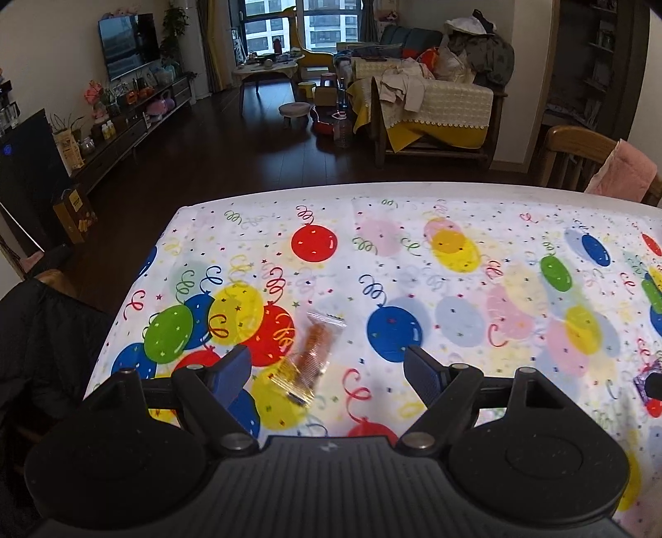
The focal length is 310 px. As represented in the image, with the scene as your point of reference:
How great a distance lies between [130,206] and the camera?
1691mm

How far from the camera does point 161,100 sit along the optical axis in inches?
99.92

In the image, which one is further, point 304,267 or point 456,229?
point 456,229

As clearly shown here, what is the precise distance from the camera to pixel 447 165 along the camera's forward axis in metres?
1.79

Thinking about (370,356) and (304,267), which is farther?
(304,267)

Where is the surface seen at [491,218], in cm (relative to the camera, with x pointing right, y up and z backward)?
(17.4, 6.2, -29.5)

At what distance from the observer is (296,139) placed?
2.19m

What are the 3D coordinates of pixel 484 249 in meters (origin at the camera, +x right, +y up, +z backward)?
(0.146, 0.025, -0.263)

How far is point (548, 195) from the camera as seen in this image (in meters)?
0.33

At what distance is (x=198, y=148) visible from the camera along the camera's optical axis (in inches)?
87.53

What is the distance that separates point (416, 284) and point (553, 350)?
12.6 centimetres

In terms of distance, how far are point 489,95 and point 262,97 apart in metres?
2.63

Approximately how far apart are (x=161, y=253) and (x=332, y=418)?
0.22 meters

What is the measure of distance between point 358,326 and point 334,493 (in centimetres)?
17.1

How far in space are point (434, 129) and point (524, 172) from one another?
80.8 cm

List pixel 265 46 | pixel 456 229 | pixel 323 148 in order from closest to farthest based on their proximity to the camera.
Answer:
pixel 456 229 → pixel 323 148 → pixel 265 46

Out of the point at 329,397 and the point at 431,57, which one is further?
the point at 431,57

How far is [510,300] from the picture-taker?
0.22 meters

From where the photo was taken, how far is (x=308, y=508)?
4.1 centimetres

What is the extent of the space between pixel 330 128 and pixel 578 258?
2.12 m

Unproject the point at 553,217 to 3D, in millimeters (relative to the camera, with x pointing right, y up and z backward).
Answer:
(273, 71, -299)

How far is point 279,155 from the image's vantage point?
2.01 meters

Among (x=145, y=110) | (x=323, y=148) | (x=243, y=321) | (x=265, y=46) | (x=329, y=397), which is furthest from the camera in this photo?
(x=265, y=46)
